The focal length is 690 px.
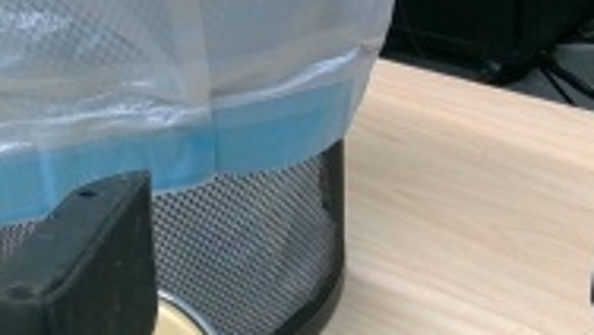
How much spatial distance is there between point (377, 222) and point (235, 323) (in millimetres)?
147

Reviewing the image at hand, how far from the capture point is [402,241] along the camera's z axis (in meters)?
0.425

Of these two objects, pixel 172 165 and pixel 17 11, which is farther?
pixel 172 165

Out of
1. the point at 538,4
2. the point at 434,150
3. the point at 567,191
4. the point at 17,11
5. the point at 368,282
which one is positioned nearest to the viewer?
the point at 17,11

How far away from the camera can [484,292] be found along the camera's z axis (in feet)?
1.243

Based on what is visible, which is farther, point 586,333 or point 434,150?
point 434,150

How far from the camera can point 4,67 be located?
219 mm

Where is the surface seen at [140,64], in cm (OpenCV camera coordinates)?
(-5.1, -3.4, 22.7)

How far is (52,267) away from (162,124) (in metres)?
0.169

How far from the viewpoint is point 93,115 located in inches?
9.12

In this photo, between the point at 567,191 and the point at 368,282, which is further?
the point at 567,191

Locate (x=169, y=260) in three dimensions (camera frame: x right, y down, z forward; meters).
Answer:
(-0.055, 0.040, 0.296)

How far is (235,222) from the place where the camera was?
0.302 m

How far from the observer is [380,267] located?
0.409 m

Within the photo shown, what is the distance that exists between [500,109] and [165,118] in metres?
0.379

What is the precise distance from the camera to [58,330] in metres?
0.068

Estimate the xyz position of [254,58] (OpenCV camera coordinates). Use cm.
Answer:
(-1.5, -3.8, 24.0)

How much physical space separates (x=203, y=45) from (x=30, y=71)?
2.19 inches

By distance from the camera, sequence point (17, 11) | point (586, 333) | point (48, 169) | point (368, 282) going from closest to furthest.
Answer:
point (17, 11) → point (48, 169) → point (586, 333) → point (368, 282)

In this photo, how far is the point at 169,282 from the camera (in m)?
0.302

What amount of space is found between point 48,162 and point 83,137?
1.5cm

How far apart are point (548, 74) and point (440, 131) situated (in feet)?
4.980

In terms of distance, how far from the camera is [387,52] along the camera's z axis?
6.790 feet
